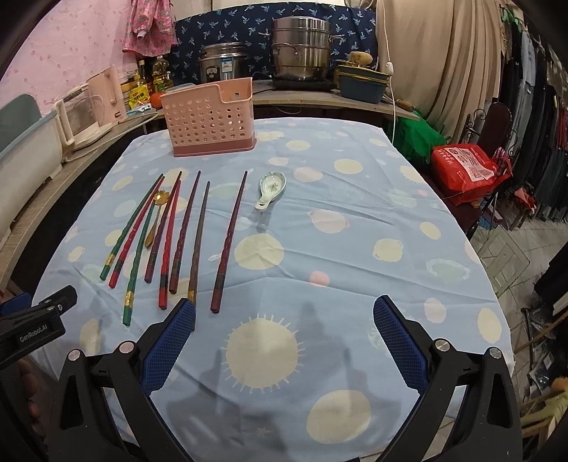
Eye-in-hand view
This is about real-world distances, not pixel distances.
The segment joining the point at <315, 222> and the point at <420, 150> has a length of 91.0 cm.
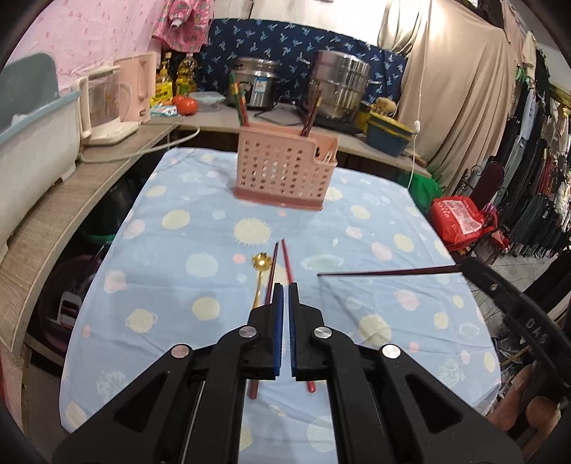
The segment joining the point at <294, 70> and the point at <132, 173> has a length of 102.2 cm.
